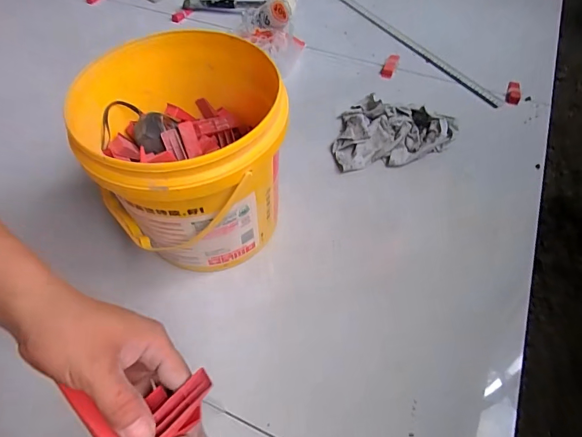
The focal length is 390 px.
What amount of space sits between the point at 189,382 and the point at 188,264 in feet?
0.96

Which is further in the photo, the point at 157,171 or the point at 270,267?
the point at 270,267

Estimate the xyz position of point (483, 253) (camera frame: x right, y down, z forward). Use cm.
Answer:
(28.4, 5.2, 57.1)

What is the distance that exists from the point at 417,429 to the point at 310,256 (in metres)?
0.26

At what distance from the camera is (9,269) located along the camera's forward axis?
0.27 metres

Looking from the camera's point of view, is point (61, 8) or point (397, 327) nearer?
point (397, 327)

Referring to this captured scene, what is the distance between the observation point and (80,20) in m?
1.06

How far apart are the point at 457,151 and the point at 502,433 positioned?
1.487ft

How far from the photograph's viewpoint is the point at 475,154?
696 mm

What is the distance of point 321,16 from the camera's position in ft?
3.38

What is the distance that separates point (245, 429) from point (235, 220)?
0.25 meters

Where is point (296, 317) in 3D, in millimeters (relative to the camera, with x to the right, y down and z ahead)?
(8, 141, 550)

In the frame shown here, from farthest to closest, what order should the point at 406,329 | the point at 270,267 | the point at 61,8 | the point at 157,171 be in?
1. the point at 61,8
2. the point at 270,267
3. the point at 406,329
4. the point at 157,171

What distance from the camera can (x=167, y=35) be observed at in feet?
1.64

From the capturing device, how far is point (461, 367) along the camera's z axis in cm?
47.9

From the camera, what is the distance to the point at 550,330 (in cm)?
53.0

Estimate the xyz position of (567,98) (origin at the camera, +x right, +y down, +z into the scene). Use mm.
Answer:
(574, -249, 804)

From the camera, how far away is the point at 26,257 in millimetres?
282

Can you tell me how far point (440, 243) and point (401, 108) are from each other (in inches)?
11.74

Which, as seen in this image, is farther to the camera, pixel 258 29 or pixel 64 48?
pixel 64 48

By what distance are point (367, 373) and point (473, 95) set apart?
1.979 feet

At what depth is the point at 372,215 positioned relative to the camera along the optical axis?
0.62 metres

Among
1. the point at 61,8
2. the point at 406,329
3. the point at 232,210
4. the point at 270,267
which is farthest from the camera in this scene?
the point at 61,8
